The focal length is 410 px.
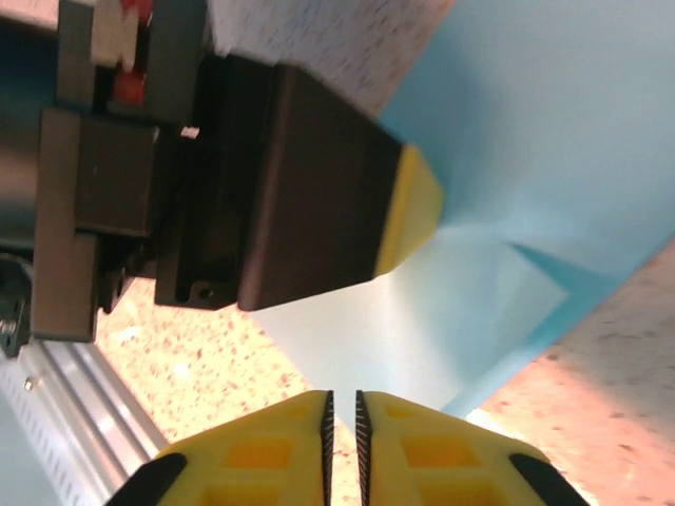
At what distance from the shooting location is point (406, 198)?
10.7 centimetres

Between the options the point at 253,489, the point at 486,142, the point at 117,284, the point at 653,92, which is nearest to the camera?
the point at 253,489

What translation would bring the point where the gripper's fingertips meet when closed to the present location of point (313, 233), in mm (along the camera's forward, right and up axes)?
(7, -7, 40)

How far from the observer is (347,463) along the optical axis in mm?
169

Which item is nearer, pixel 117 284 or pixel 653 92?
pixel 117 284

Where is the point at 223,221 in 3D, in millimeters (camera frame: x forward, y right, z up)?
(101, -28, 9)

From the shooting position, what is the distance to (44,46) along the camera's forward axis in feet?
0.283

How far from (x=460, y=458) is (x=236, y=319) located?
0.150 meters

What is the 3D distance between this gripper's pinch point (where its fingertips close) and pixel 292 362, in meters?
0.093

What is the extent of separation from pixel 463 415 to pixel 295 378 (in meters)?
0.074

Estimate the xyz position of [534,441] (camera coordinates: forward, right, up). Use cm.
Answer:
(12.9, 6.2, -5.8)

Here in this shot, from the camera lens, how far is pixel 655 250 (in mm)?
110

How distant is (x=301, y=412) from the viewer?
7.7 cm

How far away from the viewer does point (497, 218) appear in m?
0.132

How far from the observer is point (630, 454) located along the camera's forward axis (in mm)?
116

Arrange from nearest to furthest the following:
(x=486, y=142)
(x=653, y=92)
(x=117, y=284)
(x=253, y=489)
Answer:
(x=253, y=489)
(x=117, y=284)
(x=653, y=92)
(x=486, y=142)

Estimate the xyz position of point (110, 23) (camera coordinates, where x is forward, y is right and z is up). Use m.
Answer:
(0.068, -0.038, 0.039)

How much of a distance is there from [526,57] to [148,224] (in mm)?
119

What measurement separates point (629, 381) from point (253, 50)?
0.191 m

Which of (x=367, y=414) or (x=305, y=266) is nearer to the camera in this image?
(x=367, y=414)

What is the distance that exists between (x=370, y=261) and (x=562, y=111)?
0.074 metres

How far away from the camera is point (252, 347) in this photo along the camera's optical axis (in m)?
0.196

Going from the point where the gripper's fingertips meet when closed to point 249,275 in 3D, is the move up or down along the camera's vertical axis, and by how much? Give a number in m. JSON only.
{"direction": "up", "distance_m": 0.030}

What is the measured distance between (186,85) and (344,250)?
0.051 m

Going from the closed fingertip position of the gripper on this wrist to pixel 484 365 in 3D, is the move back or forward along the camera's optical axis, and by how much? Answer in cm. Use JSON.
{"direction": "forward", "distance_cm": 4.4}

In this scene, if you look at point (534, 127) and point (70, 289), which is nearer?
point (70, 289)

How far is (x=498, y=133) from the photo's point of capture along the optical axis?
0.430 ft
